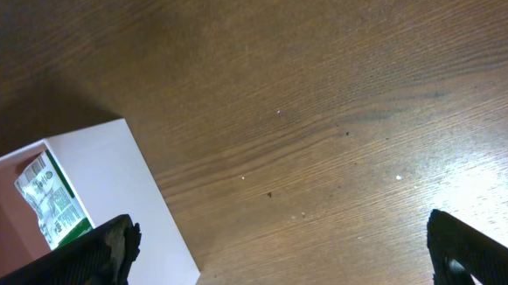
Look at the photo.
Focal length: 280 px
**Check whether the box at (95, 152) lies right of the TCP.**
No.

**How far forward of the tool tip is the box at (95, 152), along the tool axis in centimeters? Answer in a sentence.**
The approach-axis offset between the TCP and the box at (95, 152) is 13.0 centimeters.

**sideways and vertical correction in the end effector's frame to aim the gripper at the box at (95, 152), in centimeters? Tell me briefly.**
It's 14.6 centimeters left and 4.5 centimeters down.

